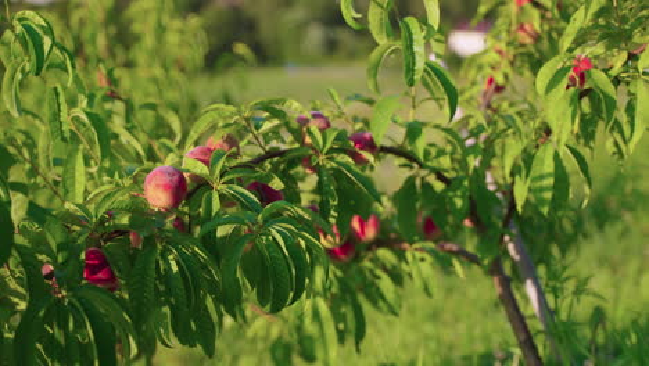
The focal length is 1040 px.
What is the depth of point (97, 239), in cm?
128.1
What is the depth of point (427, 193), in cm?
166.5
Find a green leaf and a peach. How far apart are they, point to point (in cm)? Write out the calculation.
Green leaf: at (178, 300), depth ≈ 121.2 cm
Peach: at (165, 187), depth ≈ 129.5 cm
Gap in the image plane ≈ 13.4 cm
Depth gap = 129.5 - 121.2 = 8.3 cm
Total distance = sqrt(gap in the image plane^2 + depth gap^2) = sqrt(13.4^2 + 8.3^2) = 15.8 cm
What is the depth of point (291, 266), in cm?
120.5
